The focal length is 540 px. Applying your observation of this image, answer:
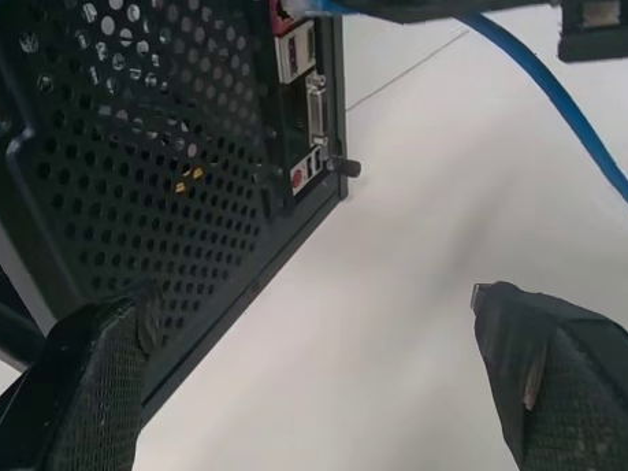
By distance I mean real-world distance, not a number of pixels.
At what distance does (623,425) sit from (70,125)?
5.90 inches

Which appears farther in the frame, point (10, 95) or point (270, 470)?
point (270, 470)

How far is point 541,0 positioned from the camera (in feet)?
0.471

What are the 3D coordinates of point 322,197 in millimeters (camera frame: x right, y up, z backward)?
(4, 21, -307)

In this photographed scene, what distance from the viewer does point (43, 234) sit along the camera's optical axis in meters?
0.154

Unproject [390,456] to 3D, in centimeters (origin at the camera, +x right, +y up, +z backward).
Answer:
(2.8, -8.2, -19.8)

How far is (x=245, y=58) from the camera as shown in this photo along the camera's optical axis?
21.7 cm

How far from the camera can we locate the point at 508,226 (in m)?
0.294

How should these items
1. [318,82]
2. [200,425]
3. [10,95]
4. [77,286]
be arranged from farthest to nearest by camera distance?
1. [318,82]
2. [200,425]
3. [77,286]
4. [10,95]

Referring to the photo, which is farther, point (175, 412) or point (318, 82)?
point (318, 82)

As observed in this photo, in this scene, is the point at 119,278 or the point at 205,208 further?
the point at 205,208

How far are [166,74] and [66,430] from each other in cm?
14.7

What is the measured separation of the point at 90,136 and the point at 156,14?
0.046 m

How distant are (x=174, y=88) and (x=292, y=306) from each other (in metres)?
0.123

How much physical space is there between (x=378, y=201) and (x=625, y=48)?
18.8 centimetres

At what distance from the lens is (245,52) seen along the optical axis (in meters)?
0.216

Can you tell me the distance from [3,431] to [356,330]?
0.201m

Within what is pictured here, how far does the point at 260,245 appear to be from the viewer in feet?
0.868

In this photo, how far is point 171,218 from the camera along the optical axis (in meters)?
0.203

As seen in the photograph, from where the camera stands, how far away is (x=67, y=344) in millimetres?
73

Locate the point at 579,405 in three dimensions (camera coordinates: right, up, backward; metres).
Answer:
(0.034, -0.022, -0.070)

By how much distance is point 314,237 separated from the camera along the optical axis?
0.305 meters

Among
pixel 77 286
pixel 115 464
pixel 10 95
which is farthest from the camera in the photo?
pixel 77 286
